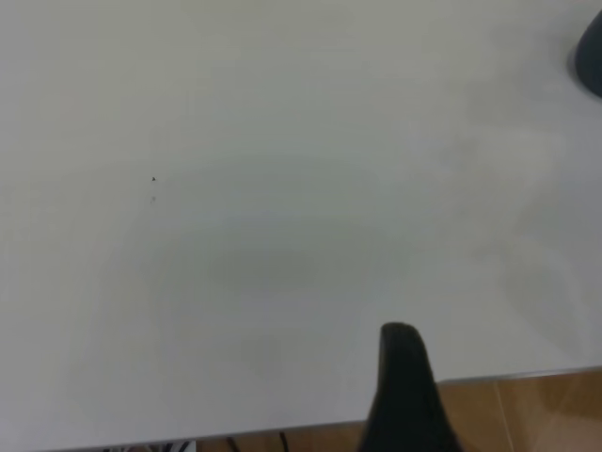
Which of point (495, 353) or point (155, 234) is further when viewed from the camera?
point (155, 234)

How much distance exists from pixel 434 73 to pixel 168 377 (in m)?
0.399

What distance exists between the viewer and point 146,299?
0.496 meters

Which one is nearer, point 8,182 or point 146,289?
point 146,289

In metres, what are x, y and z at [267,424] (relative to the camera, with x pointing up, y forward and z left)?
(-0.151, 0.456, 0.031)

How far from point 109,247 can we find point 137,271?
0.036m

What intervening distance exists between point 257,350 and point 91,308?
0.146 m

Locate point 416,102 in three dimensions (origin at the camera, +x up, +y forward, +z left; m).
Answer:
(0.134, 0.591, -0.111)

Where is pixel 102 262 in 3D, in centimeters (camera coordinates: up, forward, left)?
(-2.6, 51.0, 18.0)

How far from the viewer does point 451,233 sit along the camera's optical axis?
52.9 cm

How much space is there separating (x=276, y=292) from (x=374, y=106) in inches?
8.74

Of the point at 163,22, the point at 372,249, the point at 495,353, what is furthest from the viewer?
the point at 163,22

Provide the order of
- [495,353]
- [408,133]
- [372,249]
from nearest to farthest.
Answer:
1. [495,353]
2. [372,249]
3. [408,133]

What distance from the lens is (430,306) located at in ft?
1.639

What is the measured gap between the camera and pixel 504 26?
2.088 feet

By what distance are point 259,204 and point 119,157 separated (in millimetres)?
143

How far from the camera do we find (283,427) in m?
0.456

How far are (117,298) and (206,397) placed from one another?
0.382 feet

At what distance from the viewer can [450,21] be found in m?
0.638

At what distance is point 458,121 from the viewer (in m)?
0.582

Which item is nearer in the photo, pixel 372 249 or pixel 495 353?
pixel 495 353

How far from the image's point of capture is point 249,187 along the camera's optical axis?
0.545m

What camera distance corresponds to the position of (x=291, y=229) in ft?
1.731
